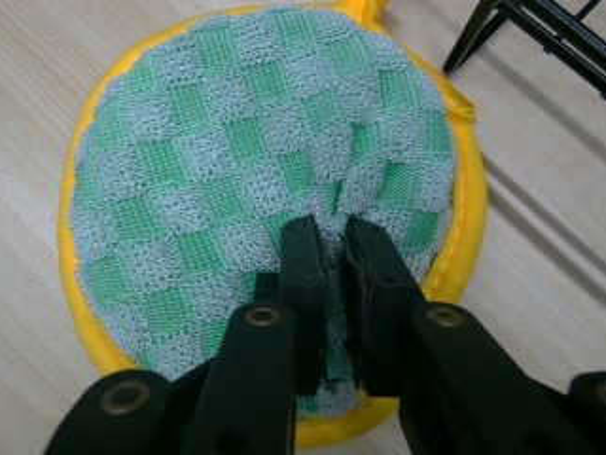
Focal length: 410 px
Measured from the camera, the spot at pixel [519, 82] sits behind the spot at pixel [279, 228] by 6 centimetres.
The round green-and-yellow pot holder at [224, 162] appears at a camera distance of 8 centimetres.
The distance from the round green-and-yellow pot holder at [224, 162] to the spot at pixel [457, 72] is 10 centimetres.
